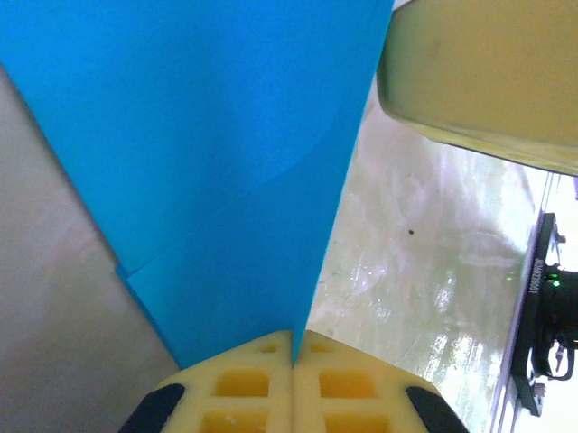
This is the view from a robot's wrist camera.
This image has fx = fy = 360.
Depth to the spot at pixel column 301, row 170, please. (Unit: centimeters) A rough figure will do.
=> 8 cm
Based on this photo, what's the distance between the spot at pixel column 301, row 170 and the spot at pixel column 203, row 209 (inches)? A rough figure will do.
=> 1 in
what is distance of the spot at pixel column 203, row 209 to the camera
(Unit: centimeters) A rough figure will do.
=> 8 cm
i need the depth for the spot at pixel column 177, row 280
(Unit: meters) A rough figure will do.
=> 0.08 m
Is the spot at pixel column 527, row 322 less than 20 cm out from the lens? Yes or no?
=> no
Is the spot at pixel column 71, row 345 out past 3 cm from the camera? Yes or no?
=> yes
